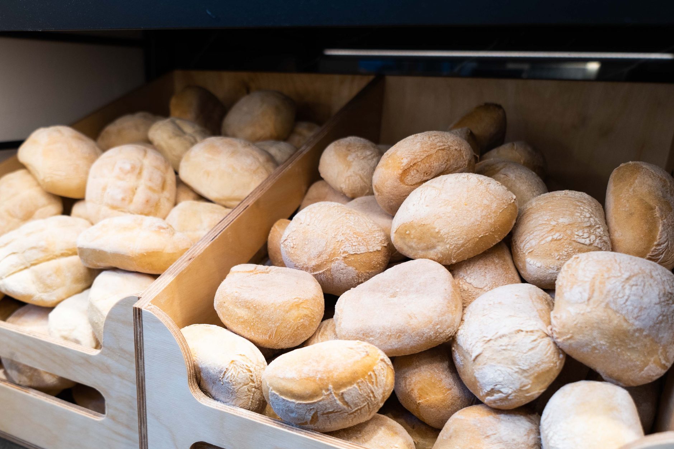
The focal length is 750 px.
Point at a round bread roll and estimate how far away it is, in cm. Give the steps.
Location: (619, 316)
Edges: (562, 268), (672, 360)
Size in the image = sqrt((672 - 562)^2 + (360 - 268)^2) = 143 px
Physical size: about 9.3 cm
Depth = focal length * physical size / size in the image = 750 * 9.3 / 143 = 48.8 cm
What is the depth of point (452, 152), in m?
0.635
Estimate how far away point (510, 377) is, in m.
0.505
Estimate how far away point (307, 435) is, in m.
0.512
